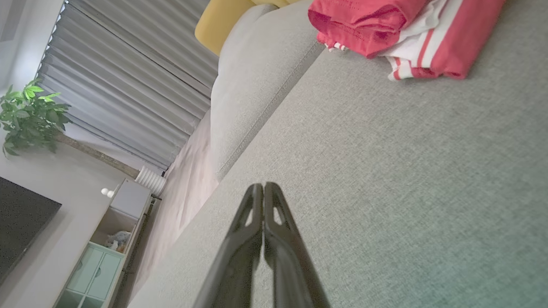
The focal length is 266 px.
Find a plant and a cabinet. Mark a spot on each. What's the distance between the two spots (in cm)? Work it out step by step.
Plant: at (29, 121), depth ≈ 265.5 cm
Cabinet: at (99, 273), depth ≈ 204.7 cm
Offset across the image ≈ 172.3 cm
Depth offset = 265.5 − 204.7 = 60.8 cm
Straight-line distance = √(offset across the image² + depth offset²) = √(172.3² + 60.8²) = 182.7 cm
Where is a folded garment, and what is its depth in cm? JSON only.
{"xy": [401, 14], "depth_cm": 17.2}
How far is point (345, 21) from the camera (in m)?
0.234
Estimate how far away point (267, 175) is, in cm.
29.2
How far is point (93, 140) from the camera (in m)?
3.638
